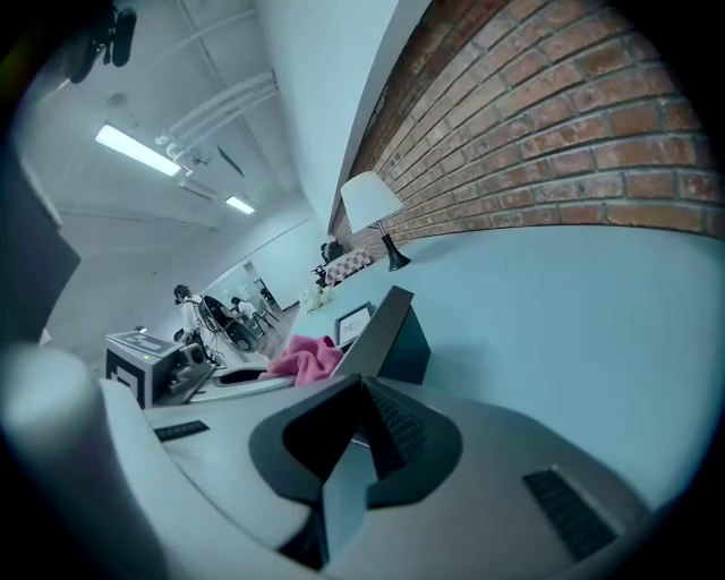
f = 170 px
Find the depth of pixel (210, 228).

362.7 cm or so.

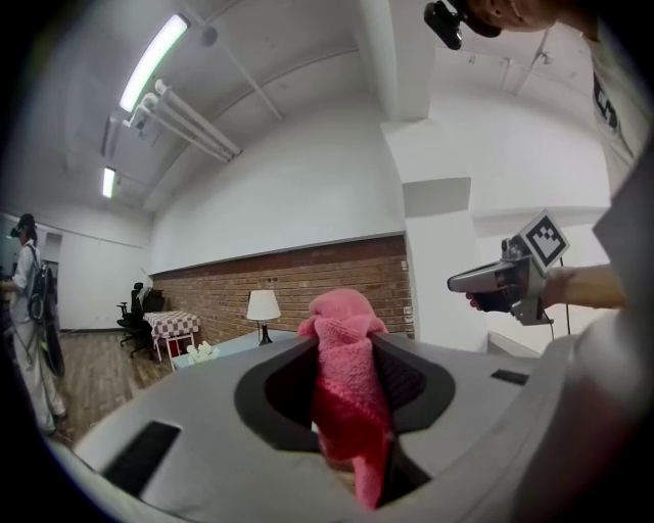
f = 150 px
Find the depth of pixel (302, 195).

111.6 cm or so.

